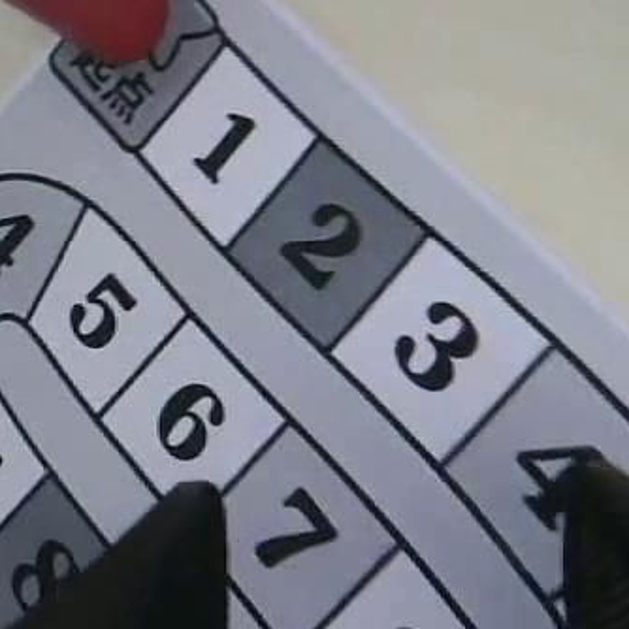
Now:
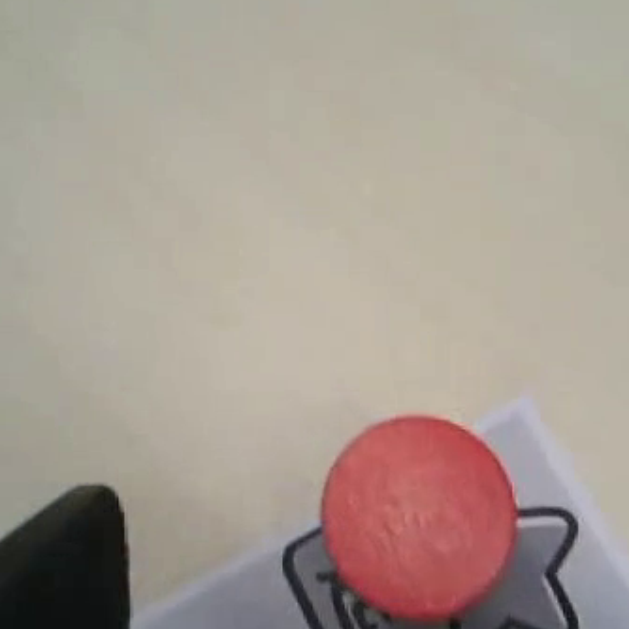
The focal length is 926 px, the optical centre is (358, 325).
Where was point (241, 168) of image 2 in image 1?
out of view
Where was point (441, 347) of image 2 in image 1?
out of view
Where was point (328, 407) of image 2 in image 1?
out of view
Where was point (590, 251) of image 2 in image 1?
out of view
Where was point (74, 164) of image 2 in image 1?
out of view
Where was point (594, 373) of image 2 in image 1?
out of view
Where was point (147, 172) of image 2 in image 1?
out of view
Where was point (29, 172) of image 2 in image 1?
out of view
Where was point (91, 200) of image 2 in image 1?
out of view
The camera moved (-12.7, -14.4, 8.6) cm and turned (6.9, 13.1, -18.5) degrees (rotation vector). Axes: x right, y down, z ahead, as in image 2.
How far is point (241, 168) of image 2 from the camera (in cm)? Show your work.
Match in image 1: out of view, so can't triangulate
Depth ≈ 24.2 cm
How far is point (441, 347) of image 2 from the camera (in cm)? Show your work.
Match in image 1: out of view, so can't triangulate
Depth ≈ 22.1 cm
